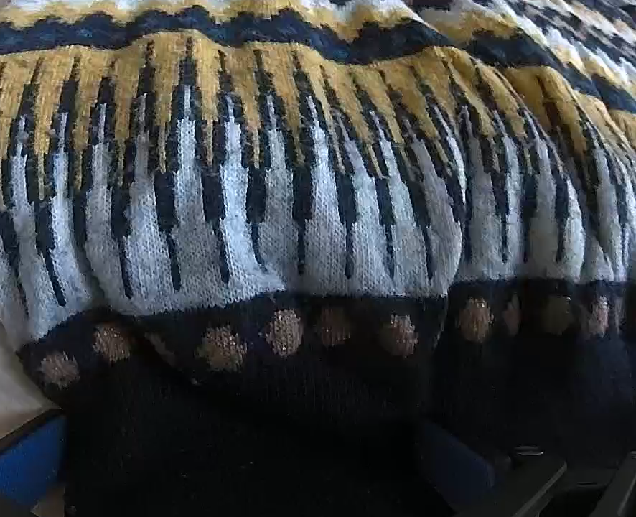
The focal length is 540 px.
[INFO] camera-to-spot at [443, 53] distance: 17cm.
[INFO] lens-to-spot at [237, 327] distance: 12cm.
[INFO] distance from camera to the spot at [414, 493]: 12cm.
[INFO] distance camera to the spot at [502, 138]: 16cm.
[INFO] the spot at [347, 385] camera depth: 13cm.
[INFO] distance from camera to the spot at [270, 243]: 12cm.
